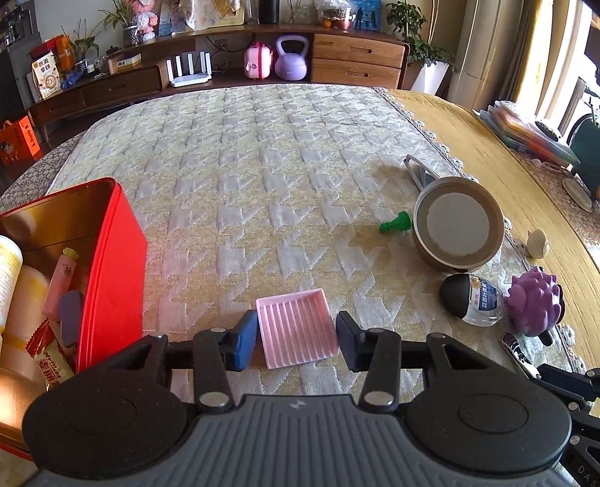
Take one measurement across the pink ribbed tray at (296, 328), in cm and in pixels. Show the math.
True span ≈ 4.1 cm
Opposite edges: (290, 293), (303, 363)
Span in the image = √((303 − 290)² + (363 − 293)²) = 71 px
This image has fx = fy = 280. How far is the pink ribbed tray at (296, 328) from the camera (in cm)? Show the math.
Distance from the camera = focal length × true span ÷ span in the image = 280 × 4.1 ÷ 71 = 16.2 cm
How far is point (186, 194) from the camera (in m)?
0.24
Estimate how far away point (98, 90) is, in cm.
116.9
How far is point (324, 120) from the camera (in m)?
0.34
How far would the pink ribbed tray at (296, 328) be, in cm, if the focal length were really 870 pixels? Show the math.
Distance from the camera = focal length × true span ÷ span in the image = 870 × 4.1 ÷ 71 = 50.2 cm
